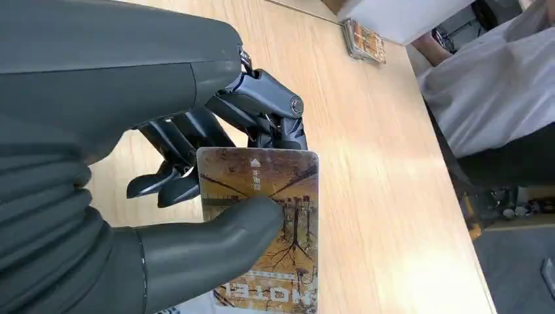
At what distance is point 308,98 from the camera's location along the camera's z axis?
397 millimetres

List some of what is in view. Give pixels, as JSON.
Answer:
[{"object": "card", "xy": [302, 229]}]

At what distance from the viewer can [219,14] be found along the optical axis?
13.40 inches

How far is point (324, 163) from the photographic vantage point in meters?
0.381

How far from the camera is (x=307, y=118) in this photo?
38.5cm
